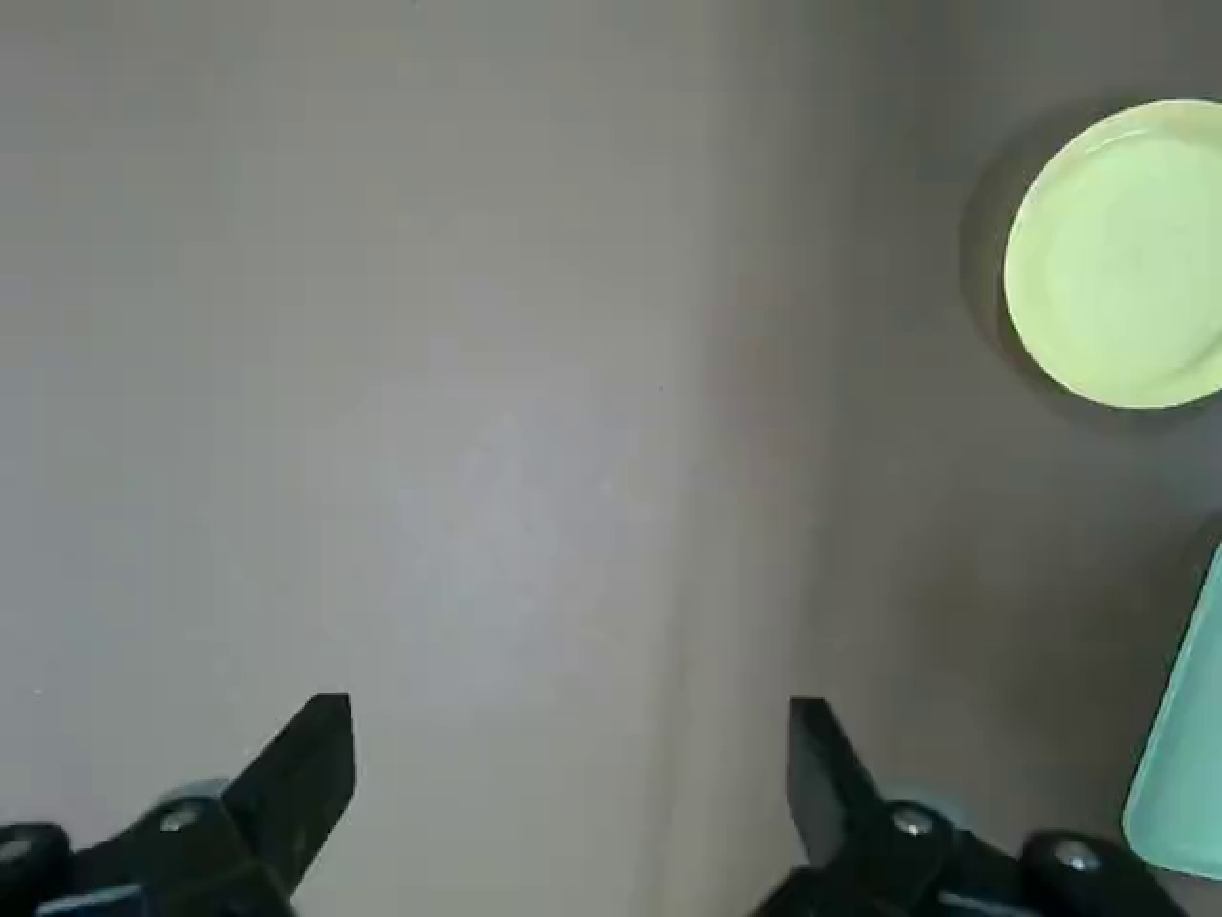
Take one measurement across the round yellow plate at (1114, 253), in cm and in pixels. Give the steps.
True span ≈ 17.7 cm
Opposite edges: (1113, 115), (1113, 404)
Span in the image = 404 - 115 = 289 px
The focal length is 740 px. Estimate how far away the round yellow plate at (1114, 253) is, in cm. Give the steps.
Depth = focal length · true span / span in the image = 740 · 17.7 / 289 = 45.3 cm
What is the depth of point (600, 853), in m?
0.569
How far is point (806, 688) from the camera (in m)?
0.537
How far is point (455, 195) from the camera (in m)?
0.496
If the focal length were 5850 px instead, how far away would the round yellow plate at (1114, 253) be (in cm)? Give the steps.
Depth = focal length · true span / span in the image = 5850 · 17.7 / 289 = 358.3 cm
